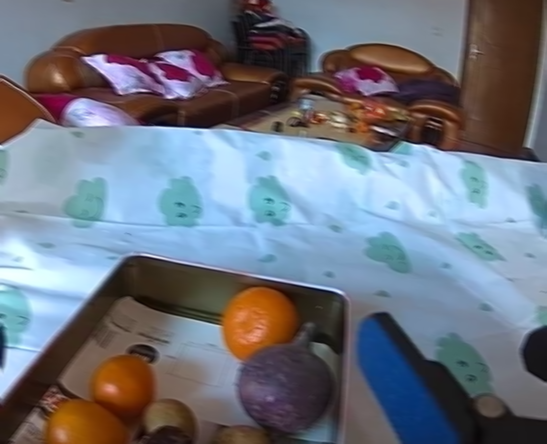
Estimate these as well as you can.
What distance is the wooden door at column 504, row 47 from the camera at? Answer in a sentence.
The wooden door at column 504, row 47 lies at roughly 369 centimetres from the camera.
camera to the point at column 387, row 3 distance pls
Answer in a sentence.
The z-distance from the camera to the point at column 387, row 3 is 394 centimetres.
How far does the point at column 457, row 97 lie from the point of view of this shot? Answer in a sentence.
The point at column 457, row 97 sits 356 centimetres from the camera.
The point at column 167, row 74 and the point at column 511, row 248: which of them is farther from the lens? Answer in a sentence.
Between the point at column 167, row 74 and the point at column 511, row 248, the object deeper in the scene is the point at column 167, row 74.
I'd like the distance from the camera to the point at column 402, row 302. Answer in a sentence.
The camera depth at the point at column 402, row 302 is 34 centimetres.
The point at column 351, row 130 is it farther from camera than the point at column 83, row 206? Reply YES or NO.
YES.
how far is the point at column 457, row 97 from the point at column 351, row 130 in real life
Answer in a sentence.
Taking depth into account, the point at column 351, row 130 and the point at column 457, row 97 are 209 centimetres apart.
